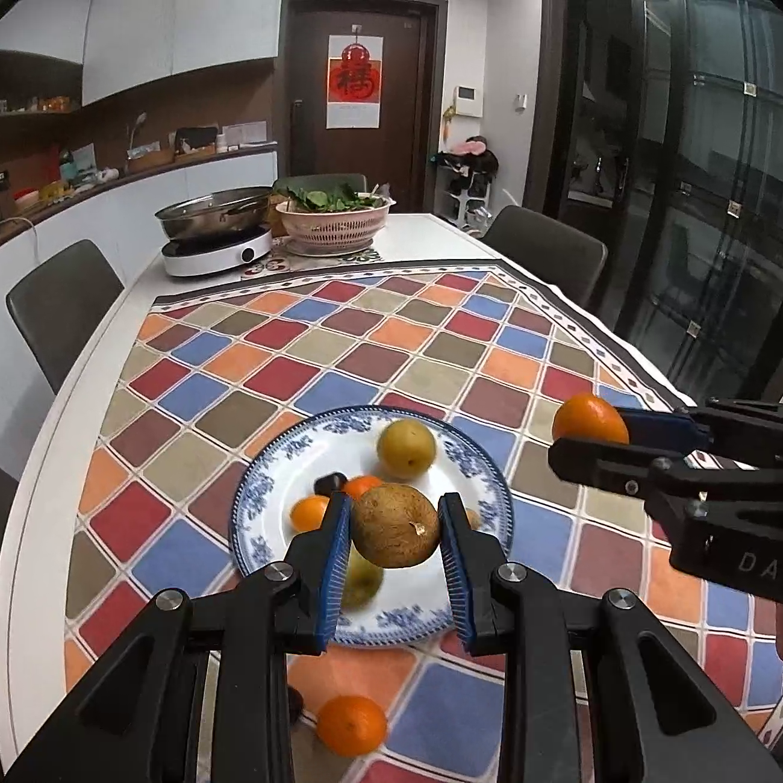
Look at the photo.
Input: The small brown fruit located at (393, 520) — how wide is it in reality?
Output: Maybe 2.7 cm.
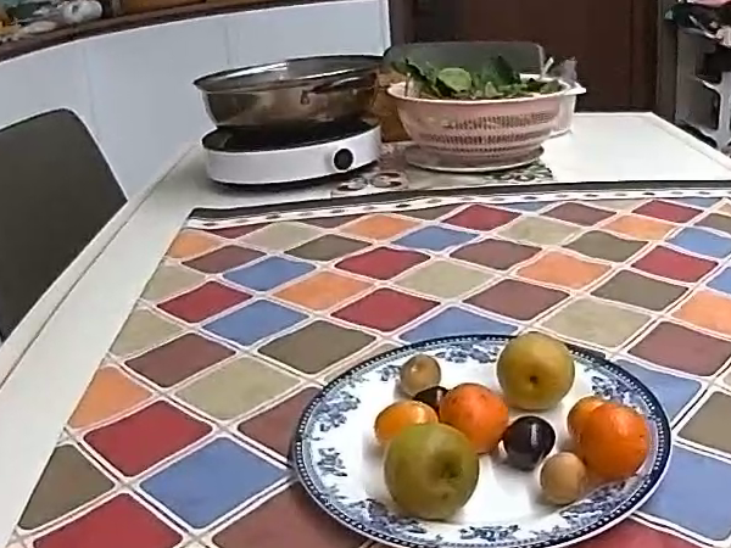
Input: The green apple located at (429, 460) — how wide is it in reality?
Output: Maybe 4.7 cm.
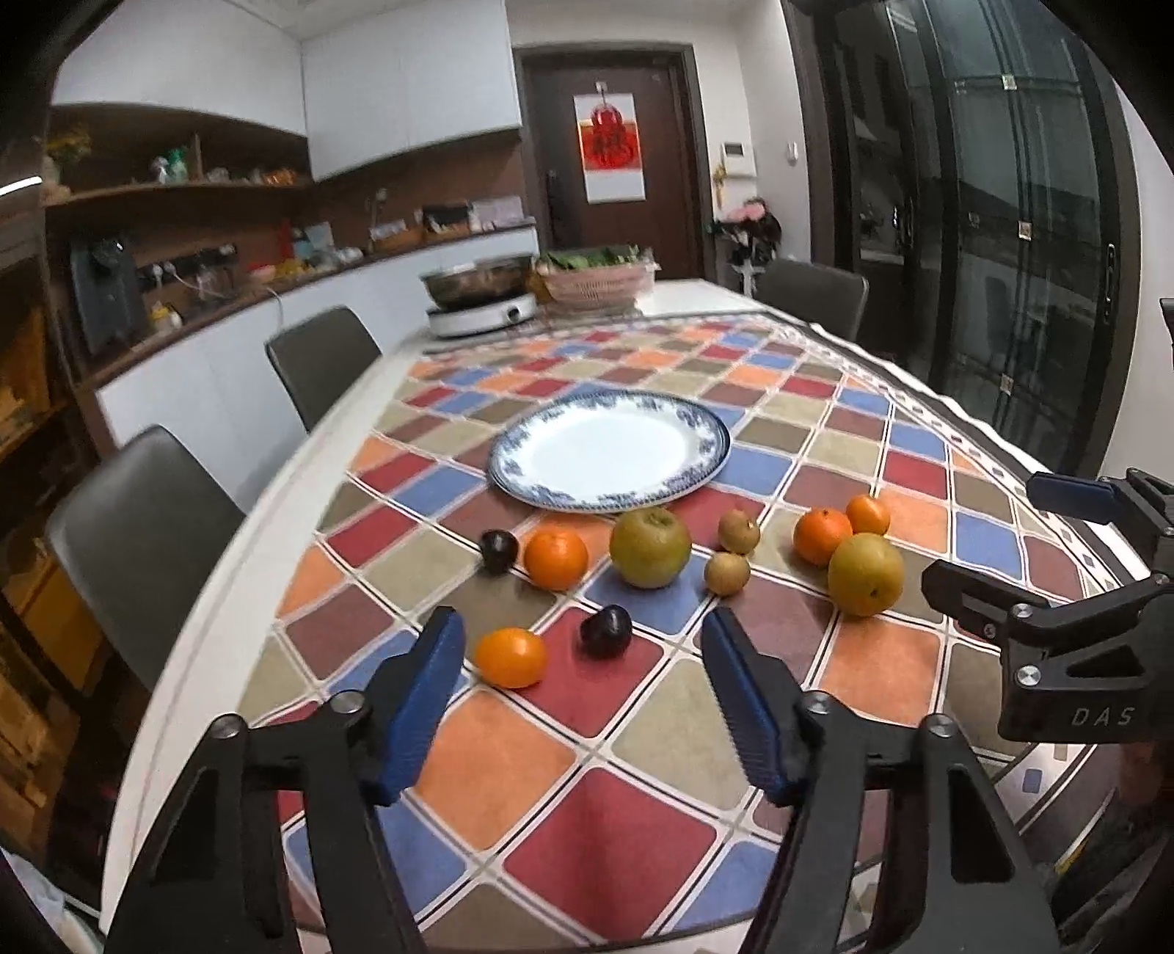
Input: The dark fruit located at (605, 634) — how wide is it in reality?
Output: Maybe 2.8 cm.
